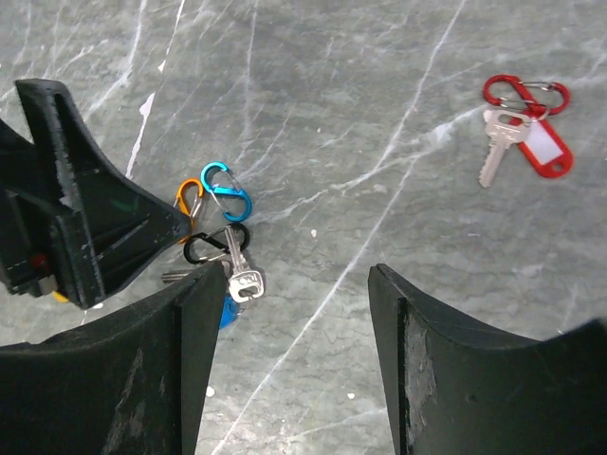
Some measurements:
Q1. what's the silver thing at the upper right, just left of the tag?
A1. a key

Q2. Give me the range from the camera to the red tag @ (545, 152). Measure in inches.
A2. 9.2 inches

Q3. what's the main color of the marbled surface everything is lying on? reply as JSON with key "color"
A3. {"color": "gray"}

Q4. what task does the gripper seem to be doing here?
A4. It seems to be picking up or sorting keys and carabiners on a marbled surface.

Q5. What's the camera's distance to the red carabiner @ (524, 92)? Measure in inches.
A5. 9.5 inches

